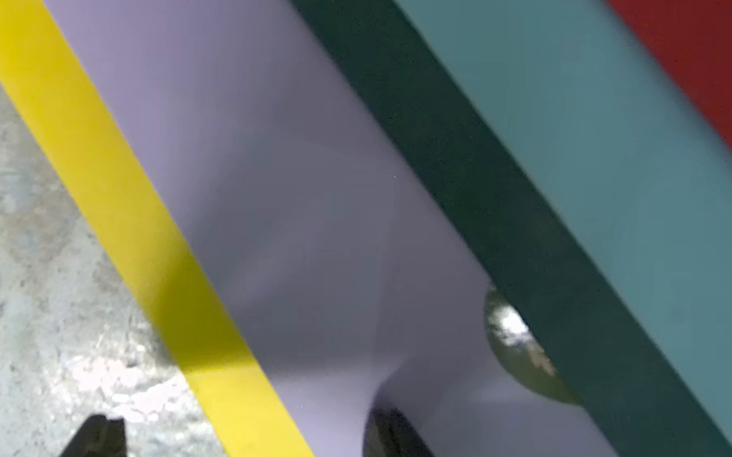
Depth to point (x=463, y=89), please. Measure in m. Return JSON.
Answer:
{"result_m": 0.087}
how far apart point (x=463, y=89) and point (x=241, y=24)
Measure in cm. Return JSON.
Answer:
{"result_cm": 3.6}
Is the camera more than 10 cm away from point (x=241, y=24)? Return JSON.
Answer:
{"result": false}
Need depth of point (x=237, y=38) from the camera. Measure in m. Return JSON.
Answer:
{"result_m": 0.084}
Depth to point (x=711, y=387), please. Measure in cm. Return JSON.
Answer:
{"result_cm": 10.8}
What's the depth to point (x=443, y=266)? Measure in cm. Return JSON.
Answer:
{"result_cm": 10.1}
